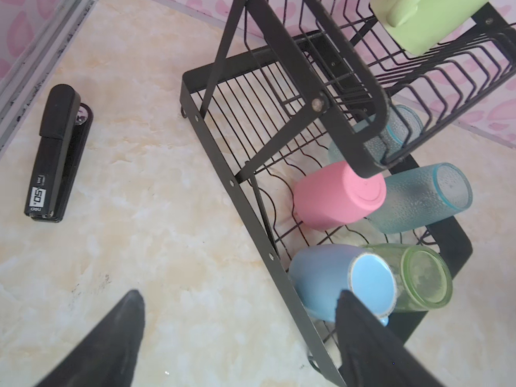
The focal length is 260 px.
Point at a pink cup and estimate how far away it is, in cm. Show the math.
Location: (336, 198)
Edges: (294, 207), (384, 180)
Apparent span = √((384 − 294)² + (207 − 180)²) = 94 px
Actual span ≈ 11.9 cm
Depth = focal length × actual span / apparent span = 260 × 11.9 / 94 = 32.9 cm
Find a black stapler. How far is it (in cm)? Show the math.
Location: (67, 115)
Edges: (38, 148), (80, 161)
Apparent span = √((80 − 38)² + (161 − 148)²) = 44 px
Actual span ≈ 5.2 cm
Depth = focal length × actual span / apparent span = 260 × 5.2 / 44 = 30.7 cm
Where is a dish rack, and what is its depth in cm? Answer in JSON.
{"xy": [359, 72], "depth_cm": 13.8}
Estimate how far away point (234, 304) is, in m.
0.34
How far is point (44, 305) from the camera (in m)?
0.28
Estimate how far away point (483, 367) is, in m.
0.40
